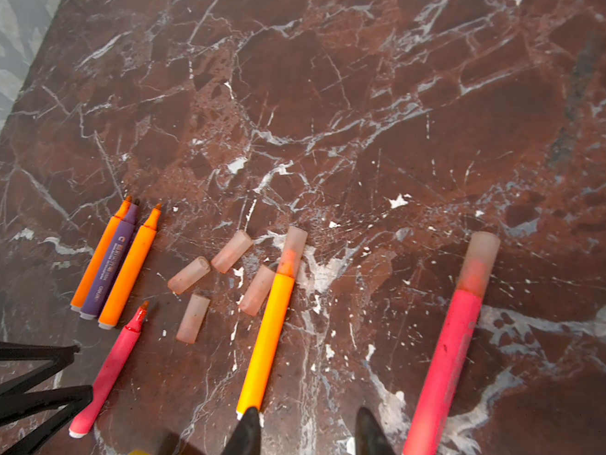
Input: If the orange pen at (131,266) is towed to the left on screen, is it being pulled toward the translucent pinkish pen cap at (484,243)?
Output: no
Input: Dragging a cursor across the photo from the left edge to the right edge, which would it pass first, the purple pen at (122,237) or the translucent pinkish pen cap at (484,243)?
Output: the purple pen
Input: If someone accidentally deleted half the image and the red-pink pen at (107,383) survived, which half went, right or left?
Output: right
Input: Leaving out the nearer of the translucent pinkish pen cap at (484,243) and the orange pen at (131,266) to the camera, is the orange pen at (131,266) the one left?
Output: yes
Input: Could the gripper sweep through the whole left half of the photo and hit the red-pink pen at (107,383)?
Output: yes
